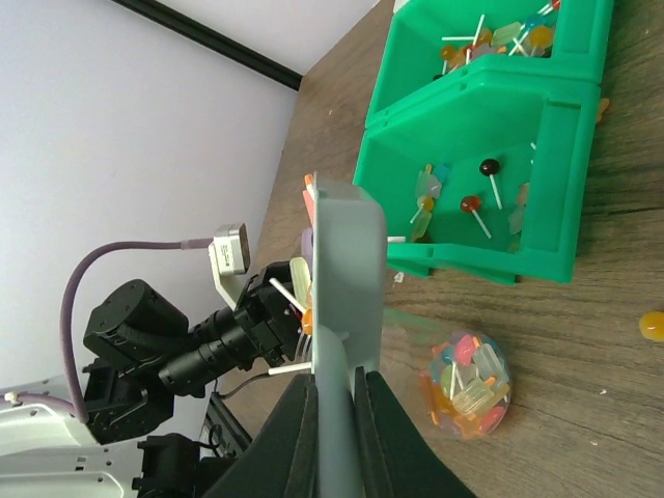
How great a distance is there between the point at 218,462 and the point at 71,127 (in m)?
0.647

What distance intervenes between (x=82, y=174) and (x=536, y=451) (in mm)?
823

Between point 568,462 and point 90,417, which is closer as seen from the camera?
point 568,462

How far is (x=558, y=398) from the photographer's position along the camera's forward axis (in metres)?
0.234

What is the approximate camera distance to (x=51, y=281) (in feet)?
2.376

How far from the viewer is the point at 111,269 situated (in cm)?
76.7

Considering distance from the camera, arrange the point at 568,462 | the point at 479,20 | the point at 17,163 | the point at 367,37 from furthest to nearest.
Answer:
the point at 17,163 > the point at 367,37 > the point at 479,20 > the point at 568,462

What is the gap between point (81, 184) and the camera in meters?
0.751

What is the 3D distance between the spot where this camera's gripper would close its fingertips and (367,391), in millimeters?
18

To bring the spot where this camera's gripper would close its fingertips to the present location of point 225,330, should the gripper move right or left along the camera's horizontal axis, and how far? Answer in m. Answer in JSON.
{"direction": "left", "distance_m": 0.097}

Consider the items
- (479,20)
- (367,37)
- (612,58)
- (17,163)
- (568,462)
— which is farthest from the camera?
(17,163)

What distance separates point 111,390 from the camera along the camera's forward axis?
37.7cm

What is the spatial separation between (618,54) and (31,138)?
859mm

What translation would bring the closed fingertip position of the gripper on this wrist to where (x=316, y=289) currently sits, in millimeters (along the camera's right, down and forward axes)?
(-5, -23, 23)

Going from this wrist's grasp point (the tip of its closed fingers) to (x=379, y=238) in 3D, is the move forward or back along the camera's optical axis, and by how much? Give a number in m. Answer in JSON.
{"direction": "forward", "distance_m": 0.030}

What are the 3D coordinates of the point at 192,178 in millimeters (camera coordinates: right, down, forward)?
(-288, -147, 846)

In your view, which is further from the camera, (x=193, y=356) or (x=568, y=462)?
(x=193, y=356)

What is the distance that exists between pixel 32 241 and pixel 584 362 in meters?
0.835

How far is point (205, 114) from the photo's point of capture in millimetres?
865

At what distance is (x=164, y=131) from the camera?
2.703 ft

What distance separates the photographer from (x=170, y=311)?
36.8cm

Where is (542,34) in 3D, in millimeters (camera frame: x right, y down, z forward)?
(159, -160, 299)

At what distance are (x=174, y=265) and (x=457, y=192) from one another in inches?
25.05

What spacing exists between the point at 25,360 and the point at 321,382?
0.831m

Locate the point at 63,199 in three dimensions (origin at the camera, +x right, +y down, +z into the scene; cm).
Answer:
(-48.9, -9.1, 73.7)

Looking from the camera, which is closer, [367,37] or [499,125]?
[499,125]

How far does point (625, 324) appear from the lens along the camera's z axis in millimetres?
215
